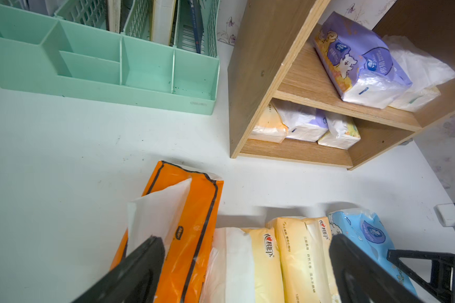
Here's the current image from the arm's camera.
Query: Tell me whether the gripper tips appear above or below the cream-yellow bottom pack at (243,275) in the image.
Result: Above
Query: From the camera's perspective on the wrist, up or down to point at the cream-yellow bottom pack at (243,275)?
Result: Down
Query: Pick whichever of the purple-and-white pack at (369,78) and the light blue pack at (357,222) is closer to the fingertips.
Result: The purple-and-white pack
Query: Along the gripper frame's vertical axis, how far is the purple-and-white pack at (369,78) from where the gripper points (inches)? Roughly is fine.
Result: 2 inches up
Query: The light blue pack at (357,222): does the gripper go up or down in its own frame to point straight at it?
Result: Down
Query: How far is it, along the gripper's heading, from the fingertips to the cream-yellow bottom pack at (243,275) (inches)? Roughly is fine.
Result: Approx. 2 inches
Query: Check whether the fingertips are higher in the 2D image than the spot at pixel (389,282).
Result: Yes
